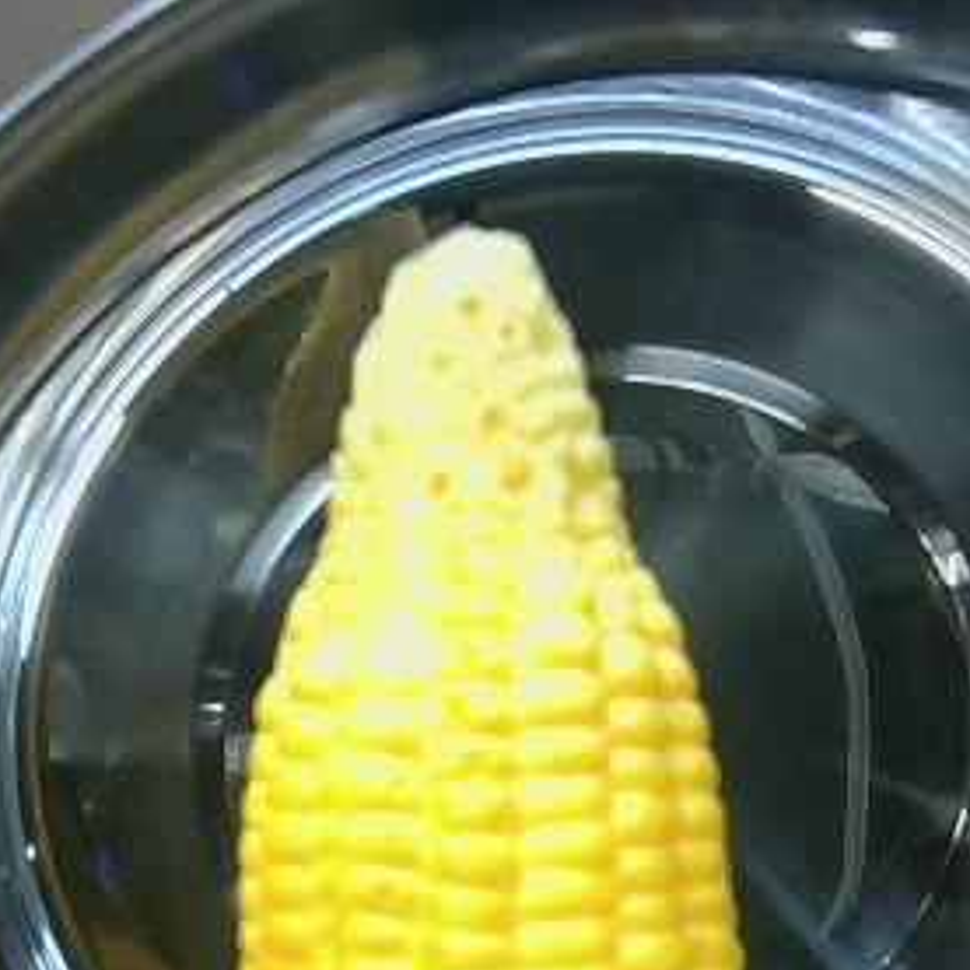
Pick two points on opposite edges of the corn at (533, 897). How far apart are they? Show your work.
True size: about 4.1 cm
Edges: (240, 905), (733, 892)
Size in pixels = sqrt((733 - 240)^2 + (905 - 892)^2) = 493 px
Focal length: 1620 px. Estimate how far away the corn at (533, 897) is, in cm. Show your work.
Distance from the camera = focal length * true size / size in pixels = 1620 * 4.1 / 493 = 13.5 cm
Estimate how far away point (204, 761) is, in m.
0.271
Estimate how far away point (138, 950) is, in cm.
27.1
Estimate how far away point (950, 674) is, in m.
0.275
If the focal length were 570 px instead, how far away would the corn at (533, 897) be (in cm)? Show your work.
Distance from the camera = focal length * true size / size in pixels = 570 * 4.1 / 493 = 4.7 cm
